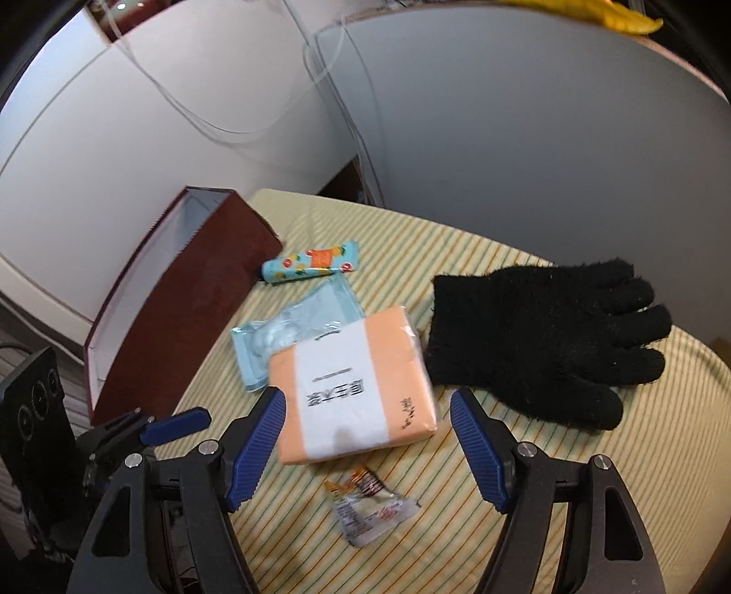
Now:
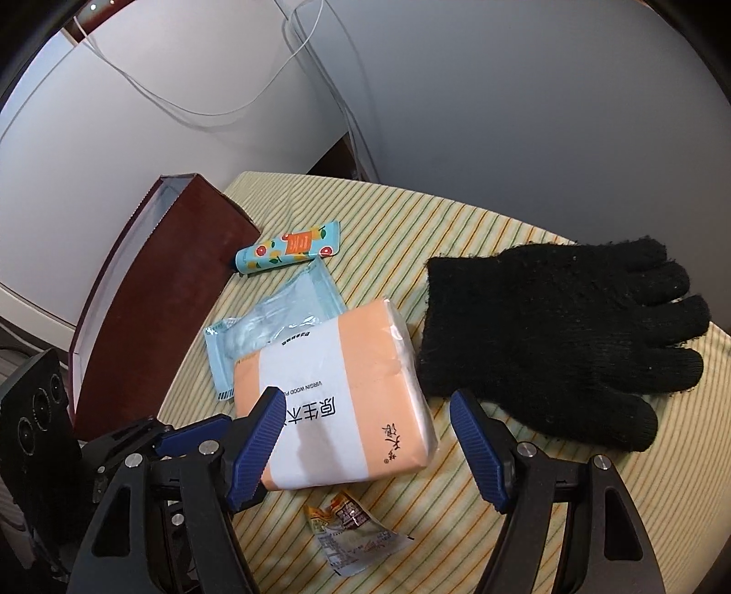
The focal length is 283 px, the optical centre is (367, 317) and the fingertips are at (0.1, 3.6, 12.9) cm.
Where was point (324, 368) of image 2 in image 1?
[354, 357]
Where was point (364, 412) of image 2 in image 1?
[386, 390]
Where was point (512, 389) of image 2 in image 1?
[499, 378]
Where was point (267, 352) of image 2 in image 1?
[302, 346]
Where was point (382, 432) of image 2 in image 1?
[400, 404]
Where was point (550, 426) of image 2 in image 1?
[530, 406]
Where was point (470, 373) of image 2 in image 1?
[466, 365]
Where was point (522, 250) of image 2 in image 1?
[509, 270]
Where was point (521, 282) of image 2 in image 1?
[507, 295]
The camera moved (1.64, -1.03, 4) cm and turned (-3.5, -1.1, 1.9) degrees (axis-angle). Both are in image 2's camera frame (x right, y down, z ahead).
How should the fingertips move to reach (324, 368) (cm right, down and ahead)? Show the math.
Same point in image 1: (354, 357)
Lens distortion: small
Corrected for the turn = (354, 357) rotated by (3.5, 1.1, -1.9) degrees = (361, 340)
Parallax in x = 361 - 324 = 37 px
Pixels from centre = 361 - 367 = -6 px
Depth = (focal length * move right - pixels from centre * move ahead) / parallax = (283 * 1.64 - (-6) * 4) / 37 = (464.12 - (-24)) / 37 = 488.12 / 37 = 13.2 cm
Right of the camera = (x - centre x) * depth / focal length = (324 - 367) * 13.2 / 283 = -2.0 cm
Down from the camera = (y - centre y) * depth / focal length = (368 - 317) * 13.2 / 283 = 2.4 cm
From the fingertips = (right, down, depth) - fingertips = (-2.0, 2.4, 13.2) - (0.1, 3.6, 12.9) = (-2.1, -1.2, 0.3) cm
If I closed now, would that point be between the fingertips? maybe
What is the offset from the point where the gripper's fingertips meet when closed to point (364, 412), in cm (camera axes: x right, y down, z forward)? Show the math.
Same point in image 1: (386, 390)
Lens distortion: small
Corrected for the turn = (386, 390) rotated by (3.5, 1.1, -1.9) degrees = (393, 371)
Parallax in y = 371 - 412 = -41 px
Pixels from centre = 371 - 317 = 54 px
Depth = (focal length * move down - pixels from centre * move ahead) / parallax = (283 * (-1.03) - 54 * 4) / (-41) = (-291.49 - 216) / (-41) = -507.49 / (-41) = 12.4 cm
Right of the camera = (x - centre x) * depth / focal length = (364 - 367) * 12.4 / 283 = -0.1 cm
Down from the camera = (y - centre y) * depth / focal length = (412 - 317) * 12.4 / 283 = 4.2 cm
From the fingertips = (right, down, depth) - fingertips = (-0.1, 4.2, 12.4) - (0.1, 3.6, 12.9) = (-0.2, 0.6, -0.5) cm
If I closed now, would that point be between the fingertips? yes
